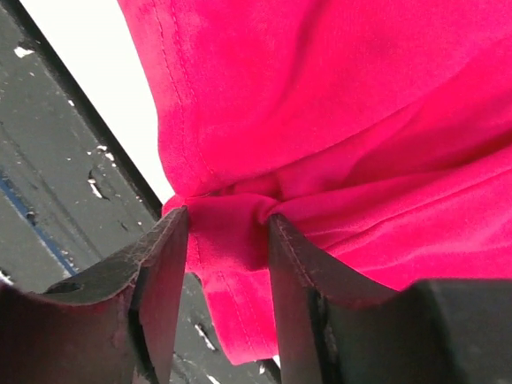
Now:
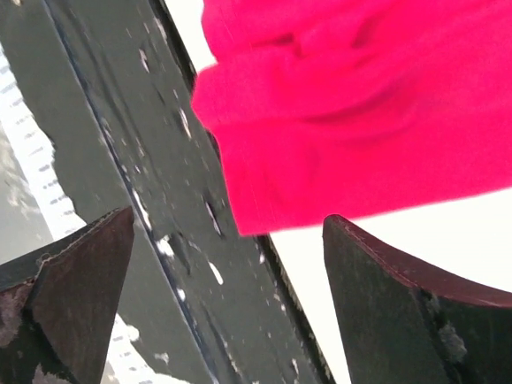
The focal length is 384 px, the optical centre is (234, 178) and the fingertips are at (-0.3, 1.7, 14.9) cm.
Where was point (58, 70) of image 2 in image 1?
out of view
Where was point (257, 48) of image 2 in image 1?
[231, 192]
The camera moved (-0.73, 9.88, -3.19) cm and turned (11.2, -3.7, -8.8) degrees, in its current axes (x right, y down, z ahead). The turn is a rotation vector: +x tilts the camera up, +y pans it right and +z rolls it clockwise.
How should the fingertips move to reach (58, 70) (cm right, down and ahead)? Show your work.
Same point in image 1: out of view, so can't triangulate
Estimated depth ≈ 23.1 cm
Right of the camera = (x - centre x) * depth / focal length = (58 - 234) * 23.1 / 384 = -10.6 cm
Down from the camera = (y - centre y) * depth / focal length = (70 - 178) * 23.1 / 384 = -6.5 cm
Offset = (right, down, depth) - fingertips = (-10.6, -6.5, 23.1) - (-0.3, 1.7, 14.9) = (-10.3, -8.2, 8.2) cm
Would the fingertips close on that exact spot? no
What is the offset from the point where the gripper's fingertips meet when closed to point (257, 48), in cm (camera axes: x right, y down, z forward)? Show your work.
Same point in image 1: (231, 192)
Lens distortion: small
With the camera's turn undone = (231, 192) rotated by (-11.2, 3.7, 8.8) degrees = (248, 270)
Disparity in y = 270 - 48 = 222 px
Pixels from centre = 270 - 178 = 92 px
Depth = (focal length * move down - pixels from centre * move ahead) / disparity = (384 * 9.88 - 92 * (-3.19)) / 222 = (3793.92 - (-293.48)) / 222 = 4087.4 / 222 = 18.4 cm
Right of the camera = (x - centre x) * depth / focal length = (257 - 234) * 18.4 / 384 = 1.1 cm
Down from the camera = (y - centre y) * depth / focal length = (48 - 178) * 18.4 / 384 = -6.2 cm
Offset = (right, down, depth) - fingertips = (1.1, -6.2, 18.4) - (-0.3, 1.7, 14.9) = (1.4, -7.9, 3.5) cm
Would the fingertips close on that exact spot? no
